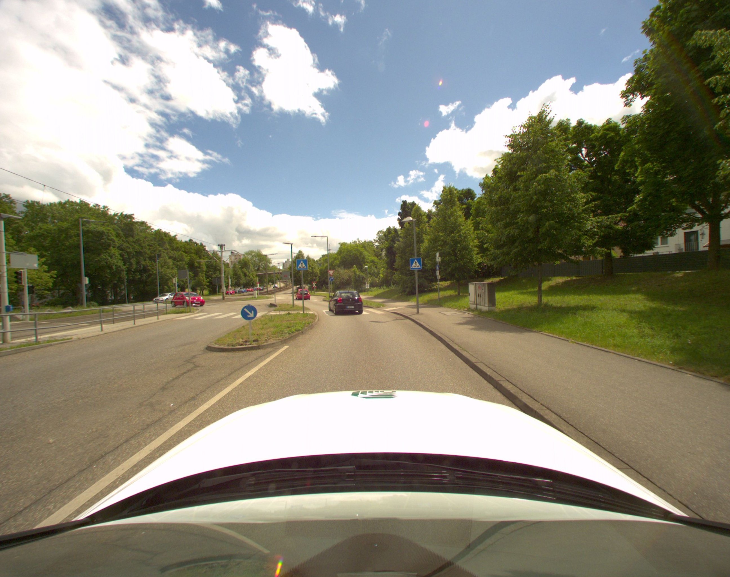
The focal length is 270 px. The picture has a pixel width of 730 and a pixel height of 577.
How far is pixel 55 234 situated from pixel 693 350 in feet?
198

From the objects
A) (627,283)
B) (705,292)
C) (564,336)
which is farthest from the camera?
(627,283)

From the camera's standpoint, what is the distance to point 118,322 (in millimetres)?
14199

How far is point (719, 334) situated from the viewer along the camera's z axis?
5.16 meters

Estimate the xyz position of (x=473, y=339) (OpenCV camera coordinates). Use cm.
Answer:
(265, 134, 701)

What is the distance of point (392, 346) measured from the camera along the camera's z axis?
7183mm

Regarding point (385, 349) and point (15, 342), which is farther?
point (15, 342)

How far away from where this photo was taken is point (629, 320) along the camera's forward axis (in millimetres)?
6856

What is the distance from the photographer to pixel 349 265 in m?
61.5

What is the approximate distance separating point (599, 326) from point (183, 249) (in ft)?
258

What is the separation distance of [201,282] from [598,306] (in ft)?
218

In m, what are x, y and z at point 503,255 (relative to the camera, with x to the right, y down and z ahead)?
(5.60, -1.30, 11.43)

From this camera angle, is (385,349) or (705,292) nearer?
(385,349)

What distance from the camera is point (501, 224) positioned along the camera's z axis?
11285 millimetres

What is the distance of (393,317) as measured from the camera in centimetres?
1400

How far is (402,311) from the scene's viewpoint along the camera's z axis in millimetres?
15577

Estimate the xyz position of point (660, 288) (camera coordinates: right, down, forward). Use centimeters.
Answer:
(1322, 6, 1243)

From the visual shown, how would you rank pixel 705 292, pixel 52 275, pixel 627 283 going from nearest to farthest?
pixel 705 292 < pixel 627 283 < pixel 52 275

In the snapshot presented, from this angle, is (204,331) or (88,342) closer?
(88,342)

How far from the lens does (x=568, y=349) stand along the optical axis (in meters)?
5.50

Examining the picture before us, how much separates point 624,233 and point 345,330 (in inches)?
825

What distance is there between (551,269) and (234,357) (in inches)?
1489

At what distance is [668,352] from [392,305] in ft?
55.2
